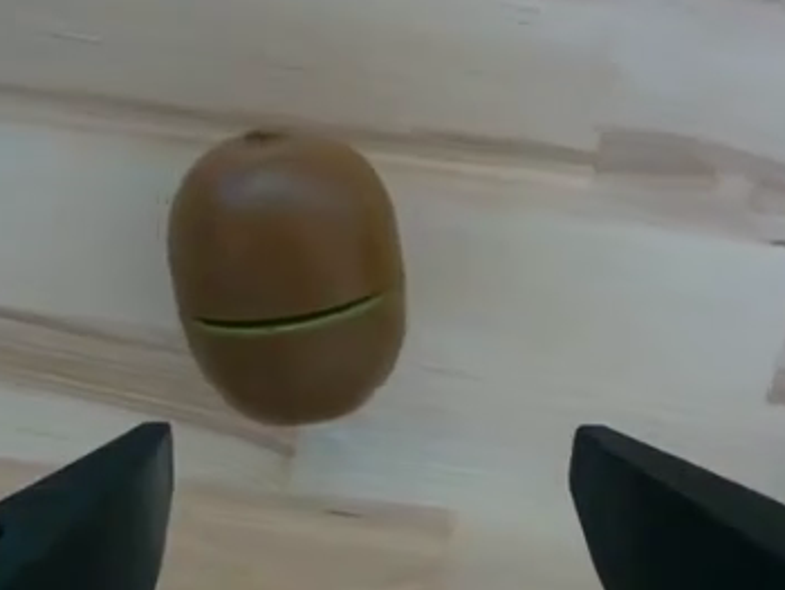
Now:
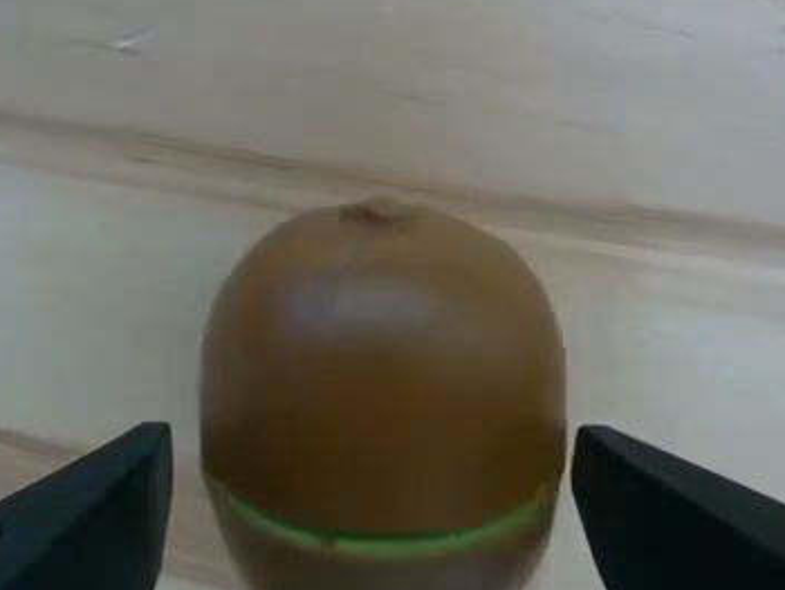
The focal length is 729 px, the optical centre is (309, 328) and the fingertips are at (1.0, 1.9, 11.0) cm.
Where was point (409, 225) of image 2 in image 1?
[284, 138]
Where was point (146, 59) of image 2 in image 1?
[104, 47]
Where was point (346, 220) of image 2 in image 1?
[247, 140]
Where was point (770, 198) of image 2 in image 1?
[525, 122]
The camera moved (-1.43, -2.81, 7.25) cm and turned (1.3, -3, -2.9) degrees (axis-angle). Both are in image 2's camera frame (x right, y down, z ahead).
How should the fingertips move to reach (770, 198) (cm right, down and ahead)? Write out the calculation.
Match in image 1: (525, 122)
Lens distortion: small
Without the rotation = (525, 122) rotated by (-1.3, 3, 2.9) degrees = (576, 149)
Parallax in x = 576 - 770 = -194 px
Pixels from centre = 576 - 309 = 267 px
Depth = (focal length * move right - pixels from centre * move ahead) / parallax = (729 * (-1.43) - 267 * 7.25) / (-194) = (-1042.47 - 1935.75) / (-194) = -2978.22 / (-194) = 15.4 cm
Right of the camera ≈ 9.9 cm
Down from the camera ≈ -2.8 cm
Offset = (right, down, depth) - fingertips = (9.9, -2.8, 15.4) - (1.0, 1.9, 11.0) = (8.9, -4.7, 4.4) cm
Between the fingers? no
